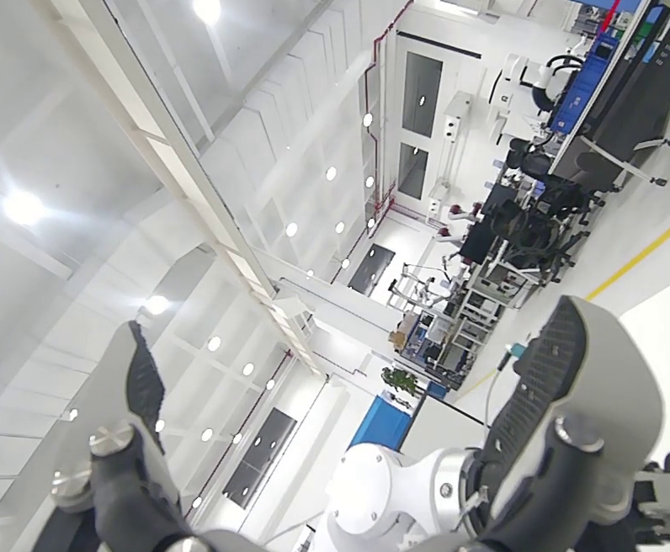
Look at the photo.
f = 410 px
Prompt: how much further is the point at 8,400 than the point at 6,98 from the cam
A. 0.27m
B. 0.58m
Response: B

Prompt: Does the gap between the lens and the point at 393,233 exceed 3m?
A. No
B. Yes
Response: B

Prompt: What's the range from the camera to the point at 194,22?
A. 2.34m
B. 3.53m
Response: B

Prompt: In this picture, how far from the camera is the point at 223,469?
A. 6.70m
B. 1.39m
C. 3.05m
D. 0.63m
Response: A

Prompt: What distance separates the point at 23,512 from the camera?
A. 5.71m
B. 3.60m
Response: B

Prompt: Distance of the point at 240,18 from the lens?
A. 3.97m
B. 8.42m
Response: A

